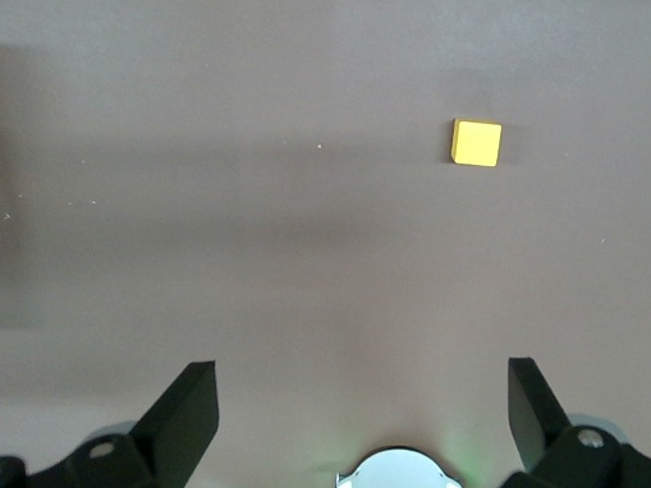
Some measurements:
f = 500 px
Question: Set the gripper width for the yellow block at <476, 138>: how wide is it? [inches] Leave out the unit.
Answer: 2

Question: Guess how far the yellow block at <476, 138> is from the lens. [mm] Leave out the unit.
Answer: 580

